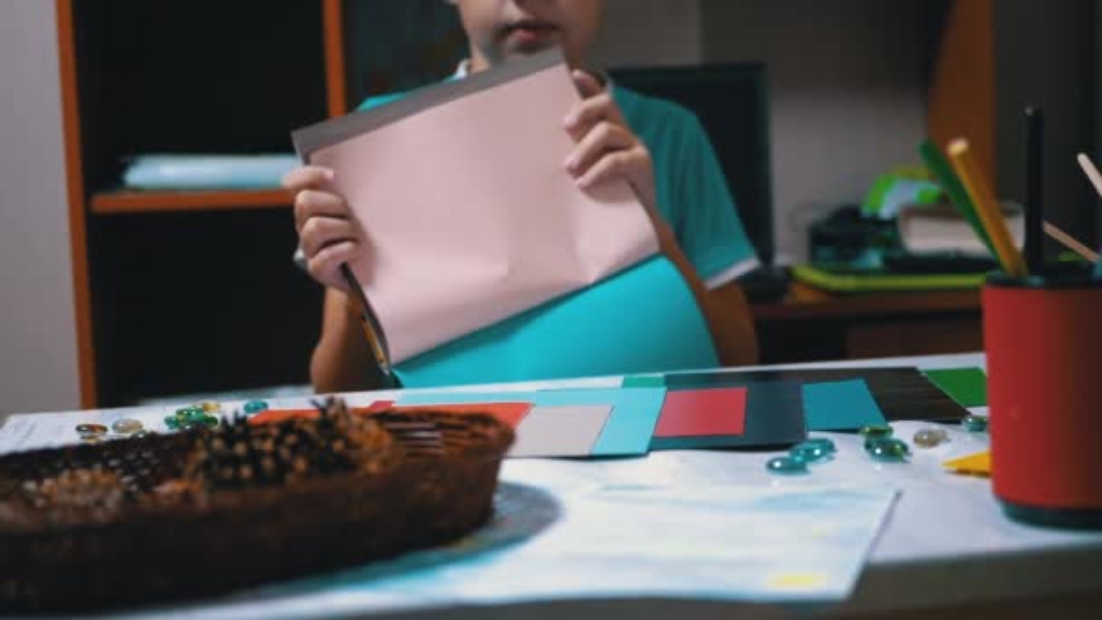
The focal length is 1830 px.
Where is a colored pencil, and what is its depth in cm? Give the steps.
Pixel: (1034, 189)
Edges: (1034, 107), (1035, 272)
Span in pixels = √((1035 - 1034)² + (272 - 107)²) = 165 px
Physical span ≈ 8.6 cm
Depth = focal length × physical span / span in pixels = 1830 × 8.6 / 165 = 95.4 cm
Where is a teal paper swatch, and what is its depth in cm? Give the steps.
Pixel: (611, 435)
Edges: (401, 397), (657, 421)
Span in pixels = √((657 - 401)² + (421 - 397)²) = 257 px
Physical span ≈ 16.5 cm
Depth = focal length × physical span / span in pixels = 1830 × 16.5 / 257 = 117.5 cm
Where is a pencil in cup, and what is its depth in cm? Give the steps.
Pixel: (986, 209)
Edges: (954, 140), (1019, 276)
Span in pixels = √((1019 - 954)² + (276 - 140)²) = 151 px
Physical span ≈ 7.6 cm
Depth = focal length × physical span / span in pixels = 1830 × 7.6 / 151 = 92.1 cm
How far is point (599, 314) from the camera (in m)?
1.459
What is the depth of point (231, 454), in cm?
92.8
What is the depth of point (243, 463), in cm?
92.4
